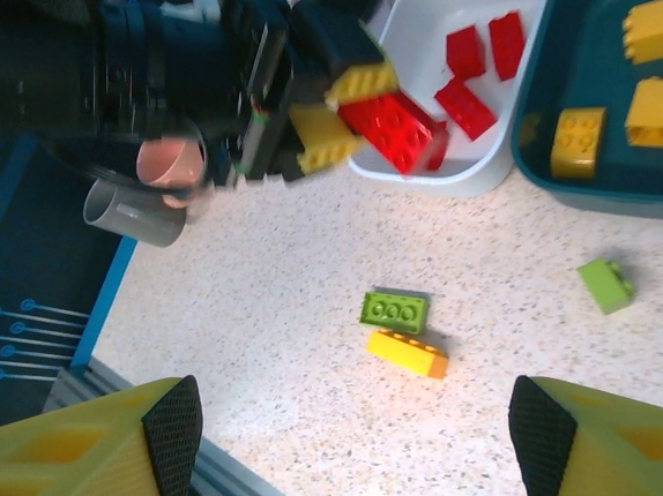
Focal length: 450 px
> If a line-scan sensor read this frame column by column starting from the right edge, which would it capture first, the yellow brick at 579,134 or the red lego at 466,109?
the yellow brick
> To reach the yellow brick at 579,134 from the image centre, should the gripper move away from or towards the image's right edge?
towards
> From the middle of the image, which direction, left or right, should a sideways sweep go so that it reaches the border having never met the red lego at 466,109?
left
